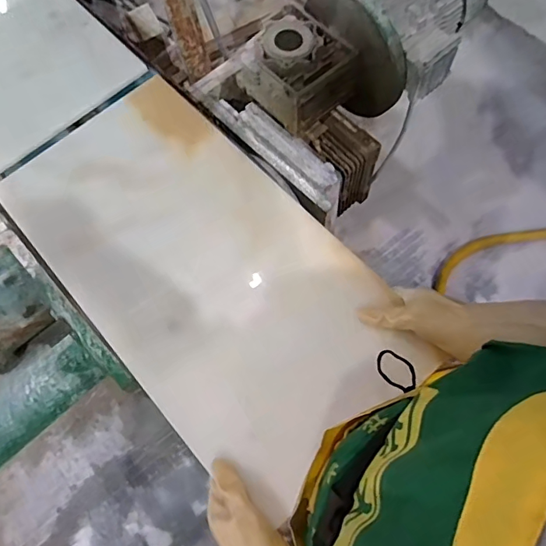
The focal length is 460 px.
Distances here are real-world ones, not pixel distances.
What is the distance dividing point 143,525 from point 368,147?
1.09 meters

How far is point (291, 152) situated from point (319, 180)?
0.07 metres

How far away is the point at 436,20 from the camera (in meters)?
0.68

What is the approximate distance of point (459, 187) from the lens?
5.077ft

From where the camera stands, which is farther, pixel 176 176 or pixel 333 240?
pixel 176 176

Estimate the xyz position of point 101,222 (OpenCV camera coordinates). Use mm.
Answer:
(-235, -68, 642)

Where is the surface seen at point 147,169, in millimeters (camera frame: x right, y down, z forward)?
(-180, -149, 672)

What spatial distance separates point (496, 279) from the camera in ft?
4.41

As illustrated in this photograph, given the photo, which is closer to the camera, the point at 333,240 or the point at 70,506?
the point at 333,240

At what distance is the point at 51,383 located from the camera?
27.05 inches

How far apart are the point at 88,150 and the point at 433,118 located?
1.20 meters

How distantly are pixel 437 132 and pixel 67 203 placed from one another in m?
1.27

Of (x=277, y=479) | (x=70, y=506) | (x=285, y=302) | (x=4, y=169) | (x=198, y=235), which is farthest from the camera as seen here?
(x=70, y=506)

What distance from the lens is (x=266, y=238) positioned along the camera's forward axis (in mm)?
605

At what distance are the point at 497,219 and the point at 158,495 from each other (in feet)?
4.45

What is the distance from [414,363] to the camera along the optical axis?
0.53 meters

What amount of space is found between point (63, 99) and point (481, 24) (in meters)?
1.62

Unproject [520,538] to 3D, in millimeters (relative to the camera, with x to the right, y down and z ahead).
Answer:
(110, 118, 198)

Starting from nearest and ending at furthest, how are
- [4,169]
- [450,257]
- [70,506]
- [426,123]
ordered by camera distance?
[4,169]
[70,506]
[450,257]
[426,123]

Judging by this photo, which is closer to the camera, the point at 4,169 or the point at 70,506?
the point at 4,169

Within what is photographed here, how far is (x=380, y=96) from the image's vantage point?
0.68m

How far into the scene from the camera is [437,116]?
1.53 metres

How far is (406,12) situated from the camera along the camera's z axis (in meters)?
0.66
